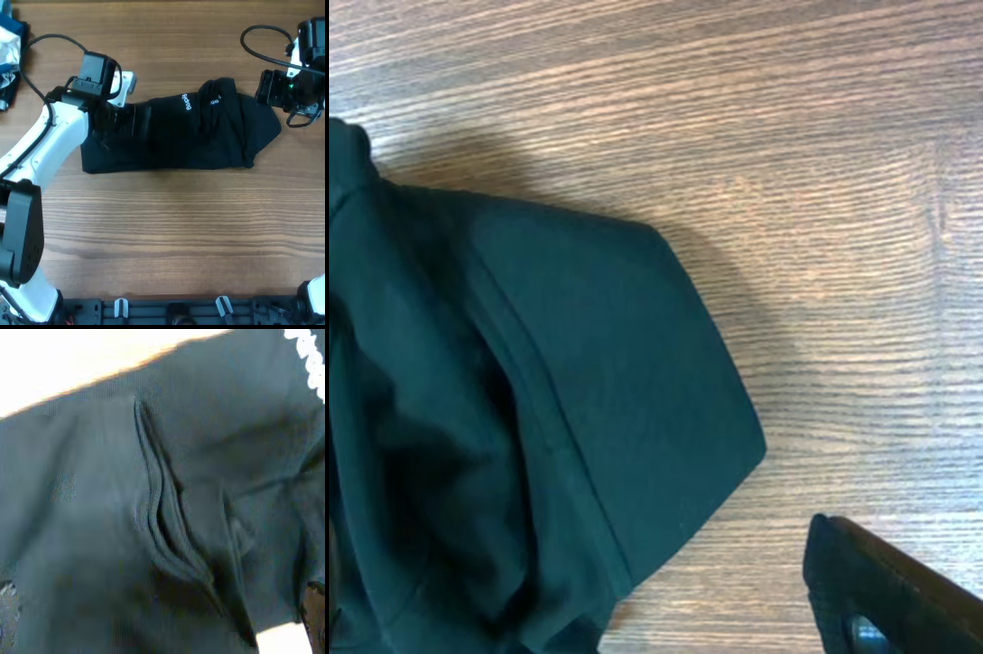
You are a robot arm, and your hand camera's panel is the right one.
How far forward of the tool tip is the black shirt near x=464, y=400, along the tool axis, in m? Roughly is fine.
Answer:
Approximately 0.09 m
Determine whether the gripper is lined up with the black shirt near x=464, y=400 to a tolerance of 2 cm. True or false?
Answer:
False
